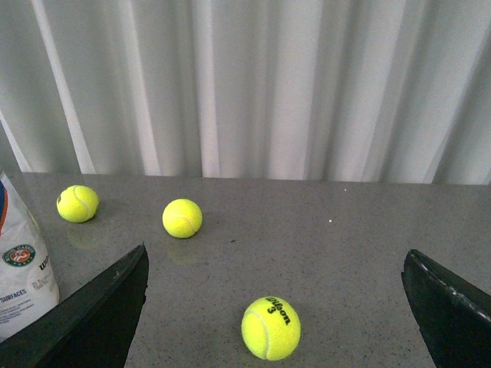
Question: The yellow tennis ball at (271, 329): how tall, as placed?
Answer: 6.9 centimeters

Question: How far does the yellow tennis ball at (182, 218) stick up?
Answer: 6.1 centimeters

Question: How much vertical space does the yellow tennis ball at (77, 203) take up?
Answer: 6.2 centimeters

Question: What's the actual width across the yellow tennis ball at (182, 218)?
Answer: 6.5 centimeters

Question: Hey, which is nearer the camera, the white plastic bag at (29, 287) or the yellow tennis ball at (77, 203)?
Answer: The white plastic bag

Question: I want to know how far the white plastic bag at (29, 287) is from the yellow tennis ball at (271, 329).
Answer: 27.2 centimeters

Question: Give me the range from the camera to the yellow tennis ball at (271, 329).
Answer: 31.6 centimeters

